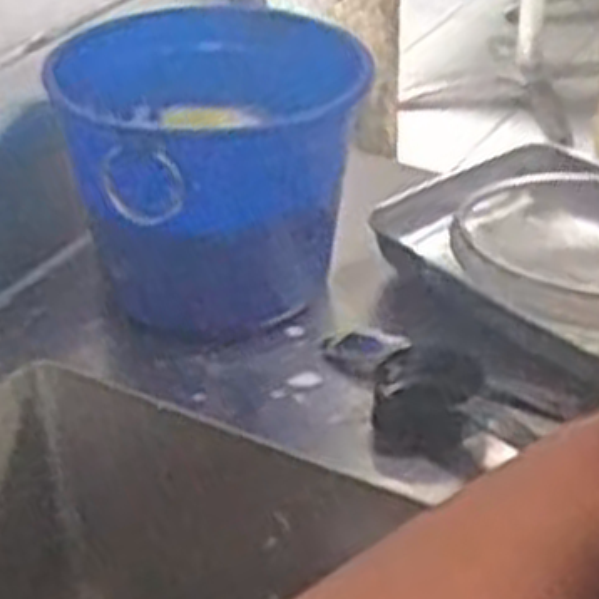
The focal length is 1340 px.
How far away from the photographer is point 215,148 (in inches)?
32.07

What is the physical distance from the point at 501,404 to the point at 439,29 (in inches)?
80.18

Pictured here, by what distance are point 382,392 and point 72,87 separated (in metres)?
0.284

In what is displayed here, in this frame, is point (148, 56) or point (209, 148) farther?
point (148, 56)

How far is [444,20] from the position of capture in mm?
2761

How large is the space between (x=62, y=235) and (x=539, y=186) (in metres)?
0.350

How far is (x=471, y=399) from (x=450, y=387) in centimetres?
1.4

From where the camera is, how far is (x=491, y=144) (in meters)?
2.440

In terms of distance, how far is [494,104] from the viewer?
2.449 meters

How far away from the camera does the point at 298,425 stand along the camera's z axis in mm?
844

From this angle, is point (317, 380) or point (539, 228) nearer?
point (317, 380)

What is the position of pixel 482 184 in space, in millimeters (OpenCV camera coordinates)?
(132, -83, 972)

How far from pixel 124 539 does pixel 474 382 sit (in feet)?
0.777

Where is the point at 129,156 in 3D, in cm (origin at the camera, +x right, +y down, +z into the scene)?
(-10.5, -8.9, 82.9)

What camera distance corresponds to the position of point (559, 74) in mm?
2532

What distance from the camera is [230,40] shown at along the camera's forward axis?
3.124 feet

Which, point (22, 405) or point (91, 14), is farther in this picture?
point (91, 14)

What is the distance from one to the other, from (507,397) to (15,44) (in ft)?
1.431

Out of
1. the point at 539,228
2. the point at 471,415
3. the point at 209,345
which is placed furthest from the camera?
the point at 539,228

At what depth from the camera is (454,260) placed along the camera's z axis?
961mm

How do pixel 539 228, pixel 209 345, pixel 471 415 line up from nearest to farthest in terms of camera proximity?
pixel 471 415 → pixel 209 345 → pixel 539 228

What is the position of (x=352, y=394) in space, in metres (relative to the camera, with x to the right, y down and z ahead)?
(0.033, 0.060, 0.842)

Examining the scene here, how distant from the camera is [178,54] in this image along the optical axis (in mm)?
935
